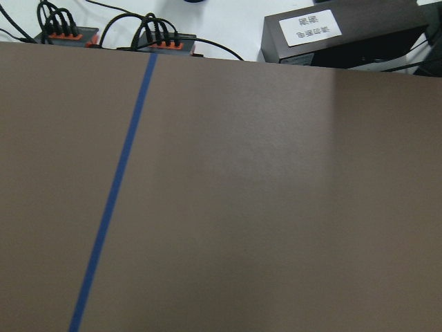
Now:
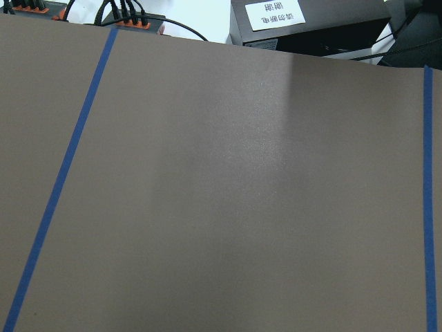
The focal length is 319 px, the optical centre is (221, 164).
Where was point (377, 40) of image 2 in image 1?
[411, 48]
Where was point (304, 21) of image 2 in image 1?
[340, 33]
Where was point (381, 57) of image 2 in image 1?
[417, 67]
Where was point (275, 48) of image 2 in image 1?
[311, 62]
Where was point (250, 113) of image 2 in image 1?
[295, 131]
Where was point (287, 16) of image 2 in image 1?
[323, 29]
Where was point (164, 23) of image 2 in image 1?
[195, 42]
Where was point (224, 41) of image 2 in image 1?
[257, 57]
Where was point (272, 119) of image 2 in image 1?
[318, 136]
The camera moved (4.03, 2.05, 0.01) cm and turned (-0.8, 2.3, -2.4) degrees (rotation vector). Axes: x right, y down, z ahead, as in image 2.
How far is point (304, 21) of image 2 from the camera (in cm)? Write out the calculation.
In image 1: (340, 33)
Lens distortion: small
Corrected for the turn = (340, 33) rotated by (0.8, -2.3, 2.4) degrees = (332, 34)
Parallax in x = 332 - 304 = 28 px
Pixels from centre = 332 - 221 = 111 px
Depth = (focal length · move right - pixels from centre · move ahead) / parallax = (319 · 4.03 - 111 · 0.01) / 28 = (1285.57 - 1.11) / 28 = 1284.46 / 28 = 45.9 cm
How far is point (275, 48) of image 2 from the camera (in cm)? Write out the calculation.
In image 1: (311, 62)
Lens distortion: small
Corrected for the turn = (311, 62) rotated by (0.8, -2.3, 2.4) degrees = (302, 62)
Parallax in x = 302 - 275 = 27 px
Pixels from centre = 302 - 221 = 81 px
Depth = (focal length · move right - pixels from centre · move ahead) / parallax = (319 · 4.03 - 81 · 0.01) / 27 = (1285.57 - 0.81) / 27 = 1284.76 / 27 = 47.6 cm
